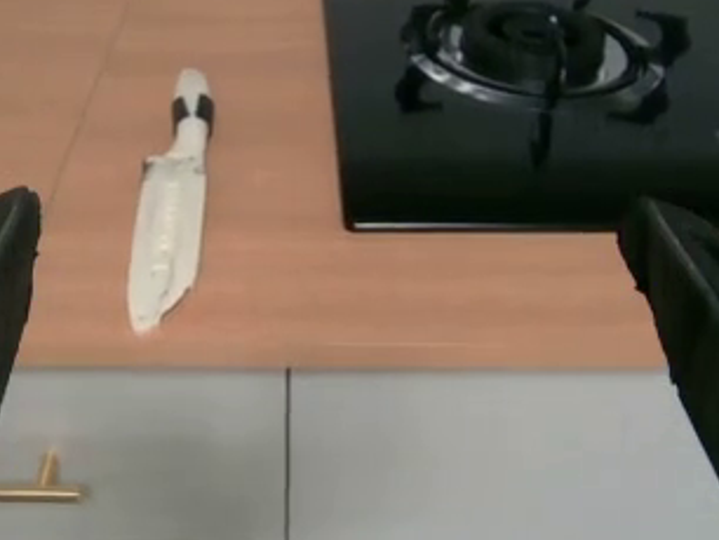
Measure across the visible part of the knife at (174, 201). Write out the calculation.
Actual span ~ 4.7 cm
Edge pixels: (139, 197), (206, 205)
Span in the image = sqrt((206 - 139)**2 + (205 - 197)**2) = 67 px
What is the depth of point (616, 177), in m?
0.562
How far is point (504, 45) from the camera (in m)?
0.671
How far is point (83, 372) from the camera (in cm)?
46.7
